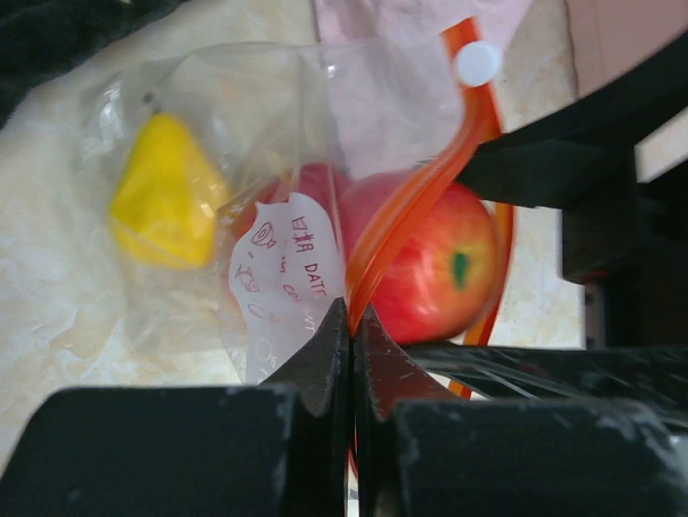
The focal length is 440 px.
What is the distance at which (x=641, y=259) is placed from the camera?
0.539ft

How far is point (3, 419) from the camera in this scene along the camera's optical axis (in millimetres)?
284

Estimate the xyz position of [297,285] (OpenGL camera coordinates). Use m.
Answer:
(-0.018, -0.011, -0.176)

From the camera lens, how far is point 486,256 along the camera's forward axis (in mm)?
177

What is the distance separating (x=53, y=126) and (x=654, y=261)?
338mm

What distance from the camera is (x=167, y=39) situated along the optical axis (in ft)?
0.992

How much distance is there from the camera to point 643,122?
0.515ft

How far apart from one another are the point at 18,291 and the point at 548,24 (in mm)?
469

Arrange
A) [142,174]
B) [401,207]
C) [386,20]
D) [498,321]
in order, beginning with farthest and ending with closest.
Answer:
[498,321]
[386,20]
[142,174]
[401,207]

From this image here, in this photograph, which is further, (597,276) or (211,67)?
(211,67)

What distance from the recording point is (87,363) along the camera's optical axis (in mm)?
296

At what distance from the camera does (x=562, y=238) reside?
21.3cm

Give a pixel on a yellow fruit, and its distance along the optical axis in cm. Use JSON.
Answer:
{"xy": [165, 204], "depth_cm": 27.5}

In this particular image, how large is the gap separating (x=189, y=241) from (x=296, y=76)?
0.145m

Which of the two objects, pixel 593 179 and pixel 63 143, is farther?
pixel 63 143

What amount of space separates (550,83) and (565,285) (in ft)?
0.609

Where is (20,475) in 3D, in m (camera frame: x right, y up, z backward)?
(-0.023, -0.015, -0.031)

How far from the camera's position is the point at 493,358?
15.6 centimetres
